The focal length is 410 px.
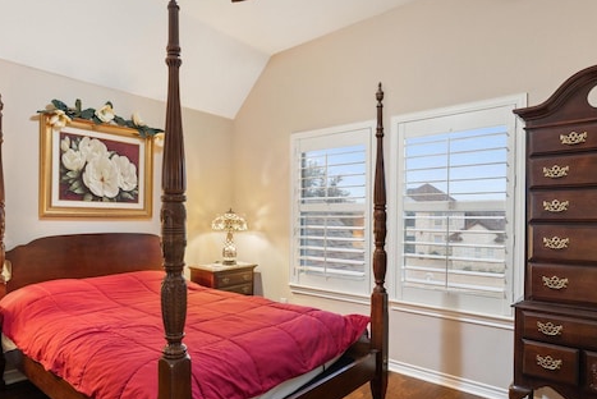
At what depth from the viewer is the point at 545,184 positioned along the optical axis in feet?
7.93

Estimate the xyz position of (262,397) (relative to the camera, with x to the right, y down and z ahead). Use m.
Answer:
(-0.18, 0.96, 1.93)

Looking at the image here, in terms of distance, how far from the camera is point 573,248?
233 cm

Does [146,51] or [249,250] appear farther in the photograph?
[249,250]

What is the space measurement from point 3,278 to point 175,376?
2254 mm

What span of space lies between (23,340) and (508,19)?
3923 millimetres

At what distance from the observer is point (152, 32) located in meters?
3.59

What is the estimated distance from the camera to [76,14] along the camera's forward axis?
10.2ft

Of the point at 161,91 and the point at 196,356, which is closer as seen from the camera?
the point at 196,356

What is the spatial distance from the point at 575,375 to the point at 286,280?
2.62 meters

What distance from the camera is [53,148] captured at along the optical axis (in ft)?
10.7

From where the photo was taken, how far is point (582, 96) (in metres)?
2.35

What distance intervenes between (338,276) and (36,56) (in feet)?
10.5

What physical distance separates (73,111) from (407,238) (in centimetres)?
302

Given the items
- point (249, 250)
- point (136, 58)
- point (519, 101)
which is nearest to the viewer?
point (519, 101)

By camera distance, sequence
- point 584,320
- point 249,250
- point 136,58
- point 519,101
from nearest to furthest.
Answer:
point 584,320, point 519,101, point 136,58, point 249,250

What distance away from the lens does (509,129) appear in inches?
119

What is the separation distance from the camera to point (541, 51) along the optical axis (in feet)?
9.67

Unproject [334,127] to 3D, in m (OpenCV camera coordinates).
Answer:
(0.33, -0.69, 3.98)

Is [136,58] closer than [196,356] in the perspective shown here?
No

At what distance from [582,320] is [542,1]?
2.12 m

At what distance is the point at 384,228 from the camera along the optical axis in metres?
2.74

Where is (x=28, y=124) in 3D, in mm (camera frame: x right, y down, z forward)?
(-2185, -603, 3171)
